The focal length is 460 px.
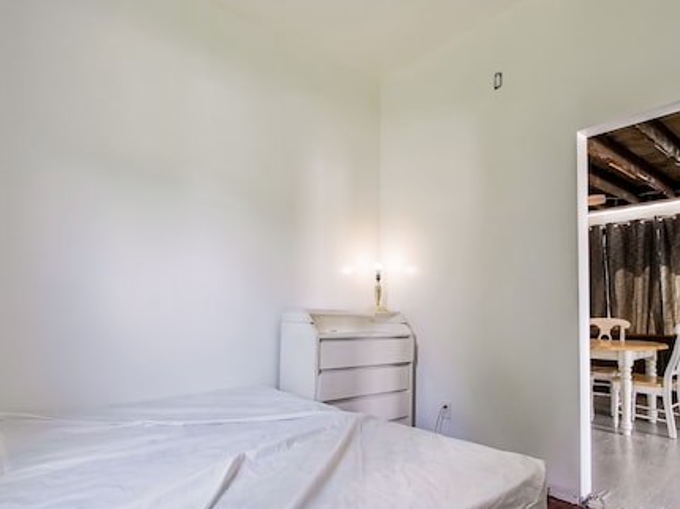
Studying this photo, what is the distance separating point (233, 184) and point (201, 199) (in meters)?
0.23

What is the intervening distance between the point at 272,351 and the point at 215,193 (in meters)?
1.03

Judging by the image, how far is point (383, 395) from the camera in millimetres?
2878

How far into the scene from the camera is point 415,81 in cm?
347

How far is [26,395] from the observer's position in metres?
2.16

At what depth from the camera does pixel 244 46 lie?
3.06 meters

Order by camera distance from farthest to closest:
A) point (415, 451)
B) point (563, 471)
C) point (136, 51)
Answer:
1. point (136, 51)
2. point (563, 471)
3. point (415, 451)

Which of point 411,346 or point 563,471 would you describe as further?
point 411,346

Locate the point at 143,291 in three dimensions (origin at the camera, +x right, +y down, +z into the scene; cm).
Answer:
(-104, 21, 251)

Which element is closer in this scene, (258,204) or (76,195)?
(76,195)

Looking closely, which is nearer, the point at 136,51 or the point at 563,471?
the point at 563,471

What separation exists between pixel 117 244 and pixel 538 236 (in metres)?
2.27

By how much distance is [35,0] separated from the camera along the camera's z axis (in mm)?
2405

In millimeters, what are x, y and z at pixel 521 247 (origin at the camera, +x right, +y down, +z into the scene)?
(1062, -35, 2602)

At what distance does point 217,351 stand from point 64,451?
46.1 inches

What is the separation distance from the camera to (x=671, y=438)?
10.5 ft

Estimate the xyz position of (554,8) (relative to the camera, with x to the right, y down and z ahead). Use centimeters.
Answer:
(120, -136, 261)

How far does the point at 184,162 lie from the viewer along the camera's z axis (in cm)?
273

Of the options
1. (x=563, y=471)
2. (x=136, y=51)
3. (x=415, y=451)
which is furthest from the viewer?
(x=136, y=51)

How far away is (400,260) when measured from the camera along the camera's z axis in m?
3.36

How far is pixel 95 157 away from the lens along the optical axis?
2.47m

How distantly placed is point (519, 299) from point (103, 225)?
89.7 inches

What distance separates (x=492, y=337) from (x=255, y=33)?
7.99 ft
